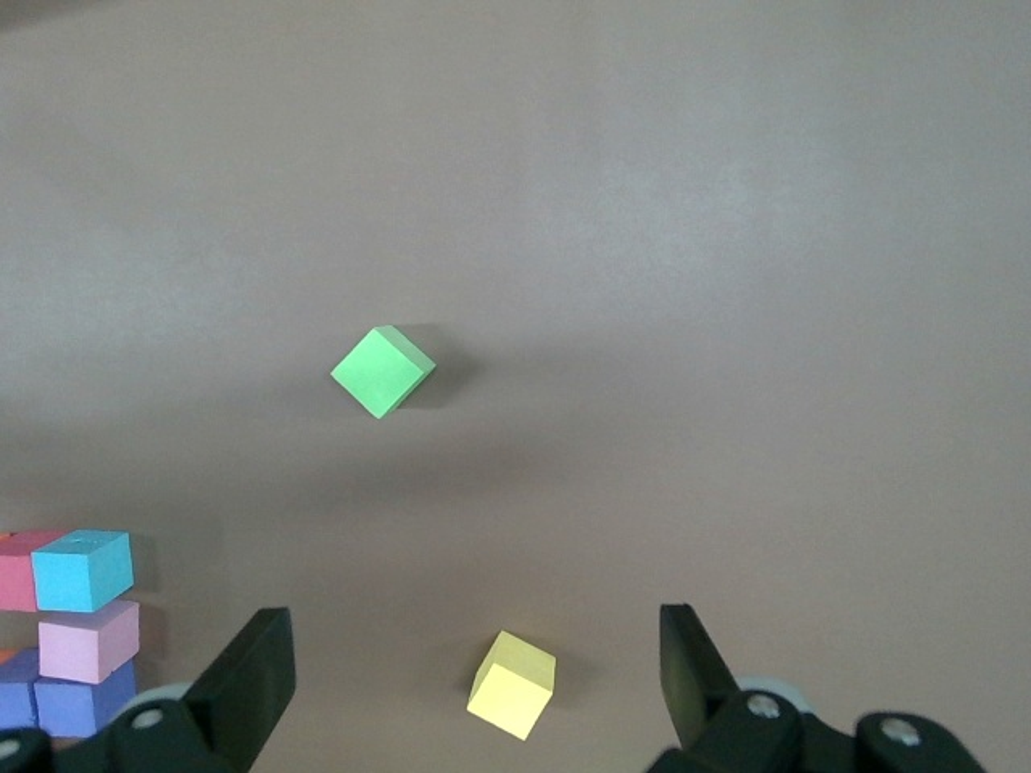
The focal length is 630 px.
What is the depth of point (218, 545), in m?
0.655
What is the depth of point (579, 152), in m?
0.561
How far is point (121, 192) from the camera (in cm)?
60.4
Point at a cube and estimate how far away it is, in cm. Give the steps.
Position in the image: (513, 685)
Opposite edges: (493, 724), (534, 646)
Apparent size = sqrt((534 - 493)^2 + (724 - 646)^2) = 88 px
Physical size ≈ 8.2 cm
Distance = focal length * physical size / apparent size = 630 * 8.2 / 88 = 58.7 cm
